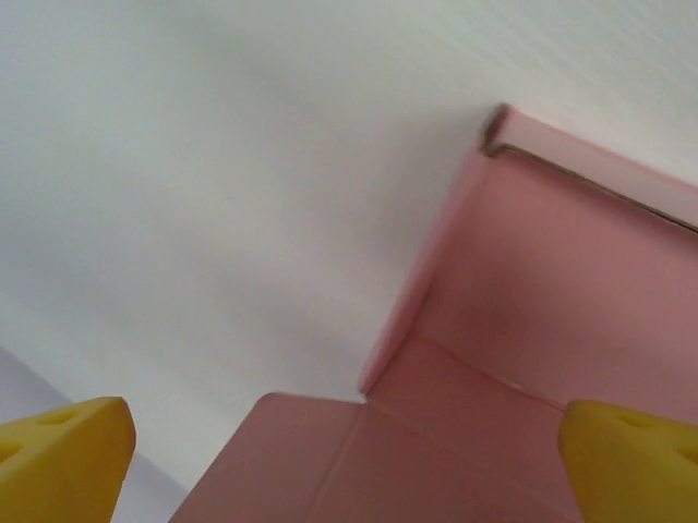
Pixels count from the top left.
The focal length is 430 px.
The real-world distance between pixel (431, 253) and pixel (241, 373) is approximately one hundred fifty-nine millimetres.
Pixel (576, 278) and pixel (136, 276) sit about two hundred thirty-one millimetres from each other.
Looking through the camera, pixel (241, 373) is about two hundred sixty millimetres away.
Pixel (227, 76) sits one hundred fifty-three millimetres from the camera.
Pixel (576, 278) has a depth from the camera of one hundred thirty-three millimetres.
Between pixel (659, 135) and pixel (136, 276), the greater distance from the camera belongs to pixel (136, 276).
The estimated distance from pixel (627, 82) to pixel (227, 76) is one hundred twenty-four millimetres.
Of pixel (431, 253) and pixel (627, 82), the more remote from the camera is pixel (431, 253).
